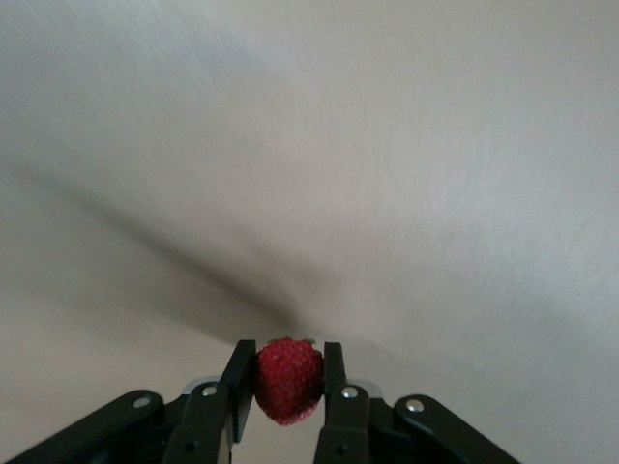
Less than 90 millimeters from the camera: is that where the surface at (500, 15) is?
no
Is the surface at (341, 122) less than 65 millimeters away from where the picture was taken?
no
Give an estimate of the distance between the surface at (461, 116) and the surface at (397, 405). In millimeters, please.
117 millimeters
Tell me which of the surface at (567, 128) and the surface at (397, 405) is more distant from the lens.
the surface at (567, 128)
